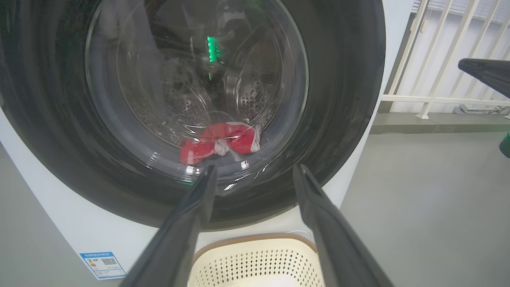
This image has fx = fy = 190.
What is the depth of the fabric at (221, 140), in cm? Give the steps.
Physical size: about 15.4 cm
Edges: (181, 149), (259, 132)
Size in the image = sqrt((259 - 181)^2 + (149 - 132)^2) = 80 px
Depth = focal length * physical size / size in the image = 190 * 15.4 / 80 = 36.6 cm
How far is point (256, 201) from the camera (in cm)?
34.0
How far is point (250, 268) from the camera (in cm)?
46.2
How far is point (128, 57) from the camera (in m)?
0.274
